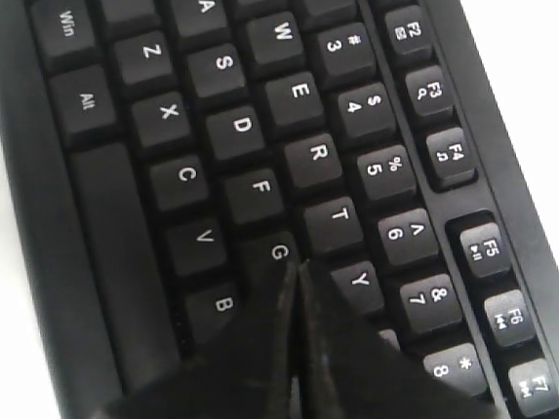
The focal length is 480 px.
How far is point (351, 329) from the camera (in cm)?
8.3
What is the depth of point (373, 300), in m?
0.13
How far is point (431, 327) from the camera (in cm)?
13.1
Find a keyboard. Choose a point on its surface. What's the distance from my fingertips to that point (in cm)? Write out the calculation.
Where the fingertips would meet: pixel (297, 321), depth ≈ 12.0 cm
Keyboard: pixel (208, 126), depth ≈ 13.8 cm
Forward = object depth - fingertip depth = 13.8 - 12.0 = 1.8 cm
Right of the fingertips ≈ -2.5 cm
Down from the fingertips ≈ -5.1 cm
Straight-line distance = √(forward² + right² + down²) = √(1.8² + (-2.5)² + (-5.1)²) = 6.0 cm
